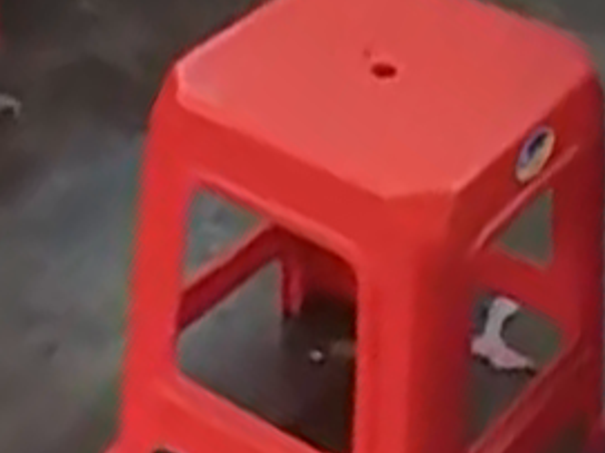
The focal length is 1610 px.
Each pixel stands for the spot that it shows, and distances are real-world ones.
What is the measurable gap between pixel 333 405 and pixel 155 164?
0.483m

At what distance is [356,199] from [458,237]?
89 millimetres

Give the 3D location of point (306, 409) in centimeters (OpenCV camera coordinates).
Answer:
(0.5, 20.5, 180.6)

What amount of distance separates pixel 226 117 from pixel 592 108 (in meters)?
0.357

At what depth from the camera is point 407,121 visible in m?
1.341

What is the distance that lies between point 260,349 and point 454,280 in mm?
526

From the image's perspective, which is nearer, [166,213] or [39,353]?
[166,213]

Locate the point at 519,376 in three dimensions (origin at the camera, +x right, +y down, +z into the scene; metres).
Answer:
(0.258, 0.178, 1.908)

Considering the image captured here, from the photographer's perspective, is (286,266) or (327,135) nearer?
(327,135)

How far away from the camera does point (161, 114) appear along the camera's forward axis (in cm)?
140.0

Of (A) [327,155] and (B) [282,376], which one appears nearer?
(A) [327,155]

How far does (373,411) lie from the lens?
1.397 m

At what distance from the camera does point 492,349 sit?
6.195ft

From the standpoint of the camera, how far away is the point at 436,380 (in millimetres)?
1384

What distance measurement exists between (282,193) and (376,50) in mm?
144

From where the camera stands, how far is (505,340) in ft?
6.086

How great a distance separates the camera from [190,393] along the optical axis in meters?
1.537

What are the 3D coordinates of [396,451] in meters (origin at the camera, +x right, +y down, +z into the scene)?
(0.083, 0.199, 1.417)

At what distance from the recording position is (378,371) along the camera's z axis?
1.379 metres

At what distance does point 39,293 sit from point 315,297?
12.69 inches

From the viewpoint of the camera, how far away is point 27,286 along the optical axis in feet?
6.065
